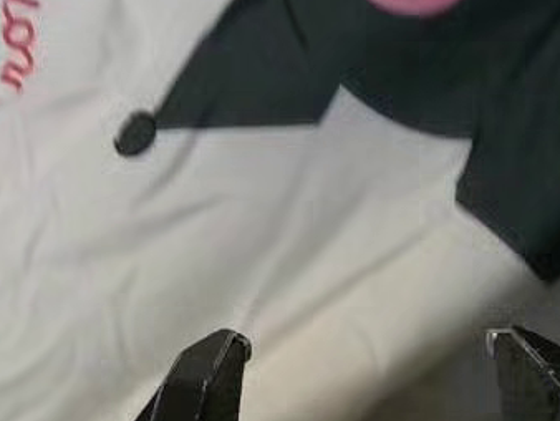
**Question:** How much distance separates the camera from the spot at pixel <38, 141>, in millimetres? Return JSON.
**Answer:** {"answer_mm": 295}

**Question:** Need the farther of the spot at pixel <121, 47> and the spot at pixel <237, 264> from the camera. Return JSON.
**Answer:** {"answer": "spot at pixel <121, 47>"}

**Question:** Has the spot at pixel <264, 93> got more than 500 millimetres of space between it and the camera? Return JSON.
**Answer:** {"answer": false}

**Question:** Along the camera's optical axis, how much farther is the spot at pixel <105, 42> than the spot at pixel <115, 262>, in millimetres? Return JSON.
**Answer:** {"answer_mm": 63}

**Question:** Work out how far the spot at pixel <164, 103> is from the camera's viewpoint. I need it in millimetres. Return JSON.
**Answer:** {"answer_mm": 262}

